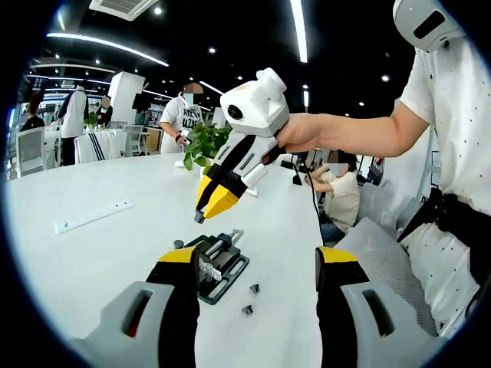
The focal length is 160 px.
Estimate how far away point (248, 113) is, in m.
0.182
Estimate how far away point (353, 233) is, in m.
0.356
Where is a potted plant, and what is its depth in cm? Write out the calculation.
Location: (210, 138)
Edge pixels: (199, 166), (213, 124)
Apparent span = sqrt((213 - 199)**2 + (166 - 124)**2) = 44 px
Real span ~ 20.4 cm
Distance from the camera = focal length * real span / apparent span = 160 * 20.4 / 44 = 74.2 cm
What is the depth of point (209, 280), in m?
0.228
